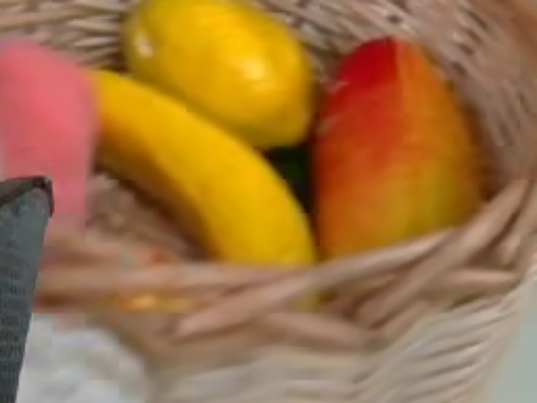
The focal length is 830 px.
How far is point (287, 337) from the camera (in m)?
0.14
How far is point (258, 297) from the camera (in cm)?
13.8
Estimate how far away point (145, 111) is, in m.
0.26
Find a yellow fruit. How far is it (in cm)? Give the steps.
Pixel: (214, 51)
Opposite edges: (137, 6), (312, 110)
Apparent span = √((312 − 137)² + (110 − 6)²) = 204 px
True span ≈ 7.2 cm
Distance = focal length × true span ÷ apparent span = 830 × 7.2 ÷ 204 = 29.3 cm
